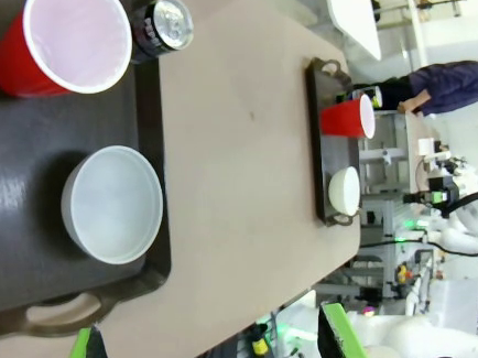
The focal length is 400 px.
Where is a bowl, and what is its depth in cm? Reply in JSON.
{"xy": [111, 196], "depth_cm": 43.2}
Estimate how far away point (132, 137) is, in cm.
47.6
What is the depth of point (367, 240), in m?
2.758
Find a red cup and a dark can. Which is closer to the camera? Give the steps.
Red cup: at (346, 119), depth ≈ 88.6 cm
Dark can: at (163, 25), depth ≈ 45.1 cm
Comparison: 45.1 < 88.6
Closer: dark can
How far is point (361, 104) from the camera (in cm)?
86.5
